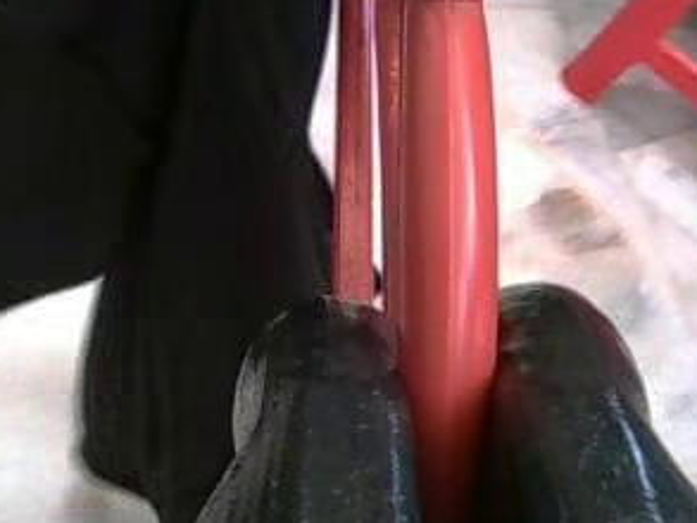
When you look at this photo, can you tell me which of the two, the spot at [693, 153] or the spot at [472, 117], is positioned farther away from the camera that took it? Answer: I think the spot at [693, 153].
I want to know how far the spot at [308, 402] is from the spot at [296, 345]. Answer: Best guess: 0.008 metres.
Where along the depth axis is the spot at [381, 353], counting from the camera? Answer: It's about 0.077 metres away.
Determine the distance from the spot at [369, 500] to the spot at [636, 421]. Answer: Looks like 0.021 metres.
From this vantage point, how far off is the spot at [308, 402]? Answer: The camera is 0.068 metres from the spot at [308, 402].
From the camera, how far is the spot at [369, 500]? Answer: Around 0.061 metres.
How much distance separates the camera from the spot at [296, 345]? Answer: Maybe 0.076 metres.
